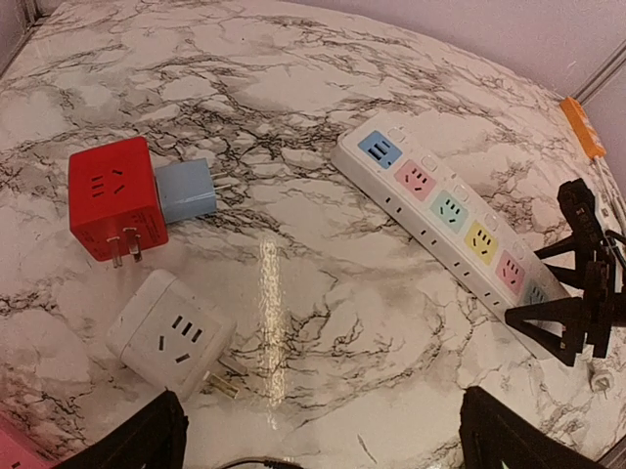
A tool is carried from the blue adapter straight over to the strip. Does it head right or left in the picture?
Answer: right
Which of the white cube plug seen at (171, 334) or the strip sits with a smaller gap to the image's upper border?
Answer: the strip
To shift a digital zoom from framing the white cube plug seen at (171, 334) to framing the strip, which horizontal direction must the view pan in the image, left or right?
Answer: right
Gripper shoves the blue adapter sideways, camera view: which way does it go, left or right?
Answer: left
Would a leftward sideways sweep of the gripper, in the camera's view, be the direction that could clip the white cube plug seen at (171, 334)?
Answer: yes
